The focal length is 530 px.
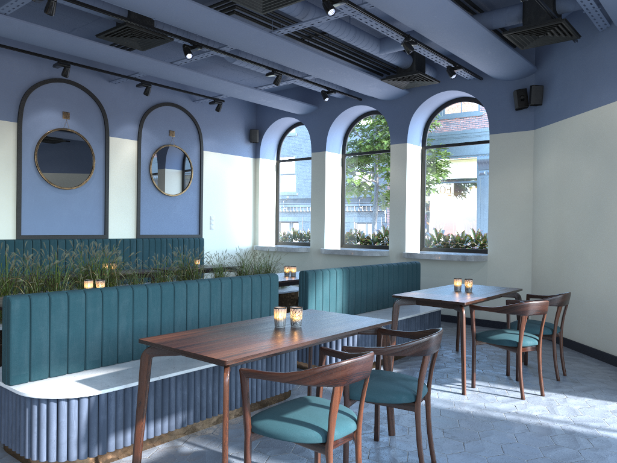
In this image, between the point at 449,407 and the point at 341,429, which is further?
the point at 449,407

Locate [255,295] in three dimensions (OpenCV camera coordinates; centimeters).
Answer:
(-44, 53, 444)

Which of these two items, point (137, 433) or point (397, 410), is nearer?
point (137, 433)

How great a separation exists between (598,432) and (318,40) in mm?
5679

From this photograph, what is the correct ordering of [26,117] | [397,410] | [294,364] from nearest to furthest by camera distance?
[397,410]
[294,364]
[26,117]

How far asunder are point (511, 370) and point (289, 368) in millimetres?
2348

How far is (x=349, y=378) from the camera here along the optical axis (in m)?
2.32

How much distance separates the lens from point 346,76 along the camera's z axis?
7194 mm

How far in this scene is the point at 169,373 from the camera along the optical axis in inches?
129

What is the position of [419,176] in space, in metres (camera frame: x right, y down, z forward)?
(1.78, -0.88, 8.58)

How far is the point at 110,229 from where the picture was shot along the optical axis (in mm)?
8051

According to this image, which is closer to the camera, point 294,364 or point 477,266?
point 294,364

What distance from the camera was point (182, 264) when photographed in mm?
6784

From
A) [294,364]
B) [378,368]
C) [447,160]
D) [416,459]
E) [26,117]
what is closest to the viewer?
[416,459]

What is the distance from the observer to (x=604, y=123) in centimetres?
561

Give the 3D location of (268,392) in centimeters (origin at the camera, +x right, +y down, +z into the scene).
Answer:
(-30, 120, 399)

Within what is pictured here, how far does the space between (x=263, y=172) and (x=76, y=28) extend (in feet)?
14.2

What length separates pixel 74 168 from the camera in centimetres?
759

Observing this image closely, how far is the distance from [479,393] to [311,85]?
17.9 feet

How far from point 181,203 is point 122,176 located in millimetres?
1162

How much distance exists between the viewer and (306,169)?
401 inches

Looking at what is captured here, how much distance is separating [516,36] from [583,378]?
348cm

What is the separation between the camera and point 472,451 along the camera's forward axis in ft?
10.7
